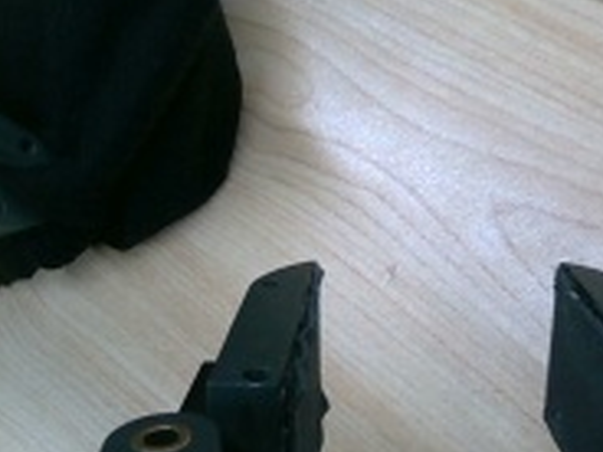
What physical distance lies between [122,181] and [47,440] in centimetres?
6.3

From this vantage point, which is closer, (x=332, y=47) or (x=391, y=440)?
(x=391, y=440)

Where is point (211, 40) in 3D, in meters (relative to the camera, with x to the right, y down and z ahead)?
(-0.020, -0.041, 0.166)

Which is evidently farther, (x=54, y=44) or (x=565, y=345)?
(x=54, y=44)

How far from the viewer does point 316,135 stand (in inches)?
6.73

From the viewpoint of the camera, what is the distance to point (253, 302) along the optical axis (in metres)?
0.089

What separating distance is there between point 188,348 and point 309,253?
3.5 centimetres

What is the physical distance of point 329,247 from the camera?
0.161 m

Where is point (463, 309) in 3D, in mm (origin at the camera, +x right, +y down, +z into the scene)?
(34, 18, 147)

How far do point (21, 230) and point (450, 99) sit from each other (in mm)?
100

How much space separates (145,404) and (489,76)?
0.108 metres

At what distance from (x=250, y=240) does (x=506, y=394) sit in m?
0.068

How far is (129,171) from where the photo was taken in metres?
0.166

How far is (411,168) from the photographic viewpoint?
0.161 metres

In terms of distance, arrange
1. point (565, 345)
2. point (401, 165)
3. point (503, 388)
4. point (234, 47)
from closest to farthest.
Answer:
1. point (565, 345)
2. point (503, 388)
3. point (401, 165)
4. point (234, 47)

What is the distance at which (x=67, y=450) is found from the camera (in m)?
0.167

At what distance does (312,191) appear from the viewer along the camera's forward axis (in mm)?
167

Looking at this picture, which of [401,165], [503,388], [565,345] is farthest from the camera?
[401,165]

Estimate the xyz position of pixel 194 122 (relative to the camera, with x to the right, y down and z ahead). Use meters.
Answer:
(-0.024, -0.023, 0.168)

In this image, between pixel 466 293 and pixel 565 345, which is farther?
pixel 466 293

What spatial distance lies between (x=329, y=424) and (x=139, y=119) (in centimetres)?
7.6

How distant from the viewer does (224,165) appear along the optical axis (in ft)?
0.575

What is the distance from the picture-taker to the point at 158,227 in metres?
0.175
